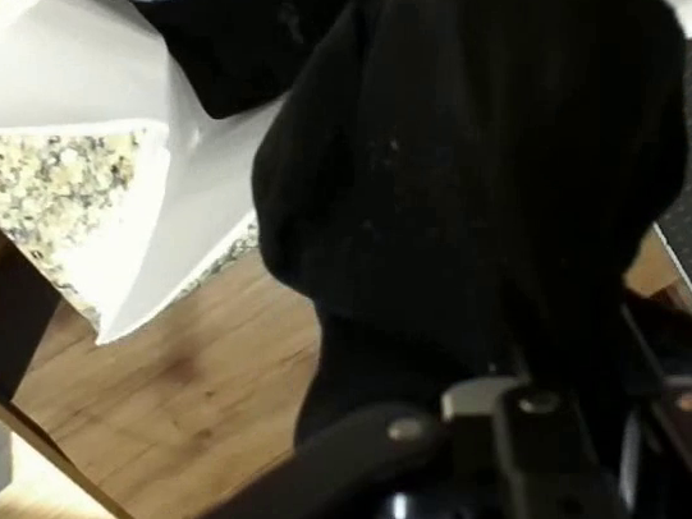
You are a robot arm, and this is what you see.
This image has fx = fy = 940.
estimated 3D distance, the spot at pixel (399, 283) to the spot at pixel (31, 242) (centimetres): 52.9
viewer distance to the spot at pixel (550, 13) (centimetres): 15.0
distance camera to the spot at pixel (223, 494) (centimetres): 176.6
farther from lens, the spot at pixel (31, 242) or the spot at pixel (571, 115): spot at pixel (31, 242)
